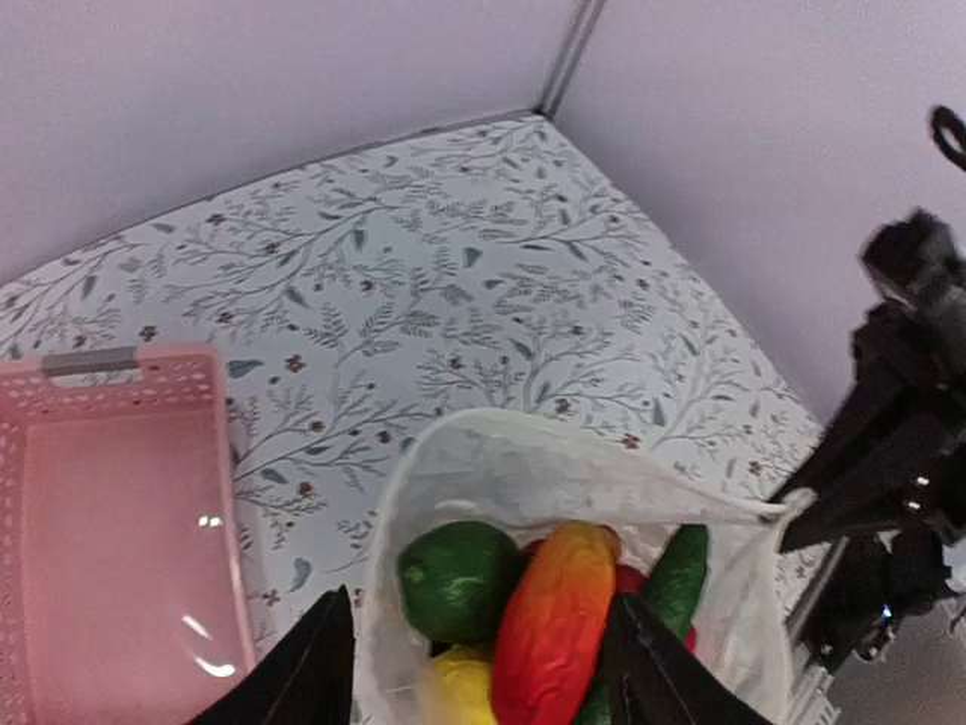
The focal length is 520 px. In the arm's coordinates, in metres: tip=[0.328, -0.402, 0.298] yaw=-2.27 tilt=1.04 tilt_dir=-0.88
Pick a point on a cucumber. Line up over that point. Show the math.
Cucumber: pixel (672, 588)
Where the gripper would land: (369, 635)
Offset right in the picture ≈ 0.133 m
Offset up in the picture ≈ 0.017 m
Picture right, in the arm's axes = (cos(yaw), sin(yaw)) = (cos(-2.27), sin(-2.27)) = (-0.644, -0.765)
Picture up, in the arm's axes = (-sin(yaw), cos(yaw)) = (0.765, -0.644)
Move = offset right × picture right + offset up × picture up = 0.133 × (-0.644, -0.765) + 0.017 × (0.765, -0.644) = (-0.073, -0.113) m
Target = tip + move = (0.328, -0.402) + (-0.073, -0.113) = (0.255, -0.515) m
Length of the move = √((-0.073)² + (-0.113)²) = 0.135 m
Lined up to begin with (within 0.02 m)? 0.135 ≥ 0.02, so no
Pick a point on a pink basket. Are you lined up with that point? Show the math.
Pink basket: pixel (126, 620)
Where the gripper would land: (369, 635)
Offset right in the picture ≈ -0.184 m
Offset up in the picture ≈ -0.017 m (as if seen from straight overhead; perspective puts the point's pixel above the landing spot)
Picture right, in the arm's axes = (cos(yaw), sin(yaw)) = (cos(-2.27), sin(-2.27)) = (-0.644, -0.765)
Picture up, in the arm's axes = (-sin(yaw), cos(yaw)) = (0.765, -0.644)
Move = offset right × picture right + offset up × picture up = -0.184 × (-0.644, -0.765) + (-0.017) × (0.765, -0.644) = (0.105, 0.152) m
Target = tip + move = (0.328, -0.402) + (0.105, 0.152) = (0.433, -0.250) m
Length of the move = √(0.105² + 0.152²) = 0.185 m
Lined up (within 0.02 m)? 0.185 ≥ 0.02, so no
